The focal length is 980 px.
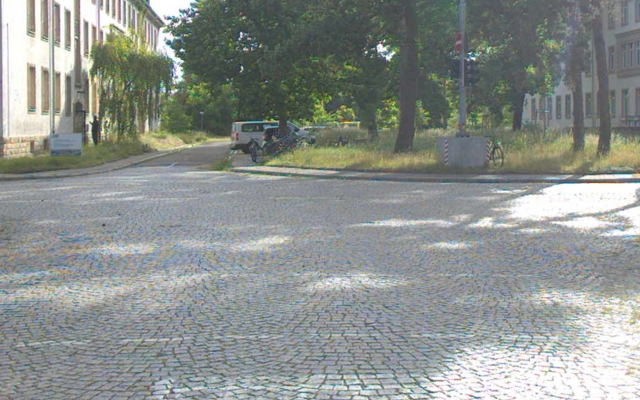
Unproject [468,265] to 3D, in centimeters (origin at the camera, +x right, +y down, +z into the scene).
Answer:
(163, 69, 1085)

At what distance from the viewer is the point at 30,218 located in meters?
17.0

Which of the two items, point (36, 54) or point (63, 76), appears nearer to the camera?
point (36, 54)

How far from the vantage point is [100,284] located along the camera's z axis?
32.0ft

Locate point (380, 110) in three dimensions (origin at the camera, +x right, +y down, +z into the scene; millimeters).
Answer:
(4347, -6209, 71127)

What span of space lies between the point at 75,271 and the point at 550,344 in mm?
5619

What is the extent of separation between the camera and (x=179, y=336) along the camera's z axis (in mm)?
7208

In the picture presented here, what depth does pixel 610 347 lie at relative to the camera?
23.1 feet

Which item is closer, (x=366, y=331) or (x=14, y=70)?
(x=366, y=331)

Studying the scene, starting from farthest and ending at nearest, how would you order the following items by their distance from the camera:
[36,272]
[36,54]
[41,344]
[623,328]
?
[36,54]
[36,272]
[623,328]
[41,344]

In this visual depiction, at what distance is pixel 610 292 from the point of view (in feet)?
30.6

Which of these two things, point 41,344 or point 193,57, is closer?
point 41,344

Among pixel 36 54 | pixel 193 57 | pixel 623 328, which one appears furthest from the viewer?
pixel 193 57

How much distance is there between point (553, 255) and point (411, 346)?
17.0 ft

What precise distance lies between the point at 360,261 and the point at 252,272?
1.42 meters

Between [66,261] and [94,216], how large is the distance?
18.9 ft

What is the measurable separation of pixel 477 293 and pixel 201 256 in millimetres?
3926

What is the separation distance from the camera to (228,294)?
356 inches

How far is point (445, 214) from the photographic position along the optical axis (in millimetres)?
17144

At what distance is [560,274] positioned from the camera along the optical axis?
34.0ft

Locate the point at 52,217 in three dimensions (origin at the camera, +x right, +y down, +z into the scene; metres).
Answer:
(-4.57, 0.28, 17.05)

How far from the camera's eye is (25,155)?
43723 mm

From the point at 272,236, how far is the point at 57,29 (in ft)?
139
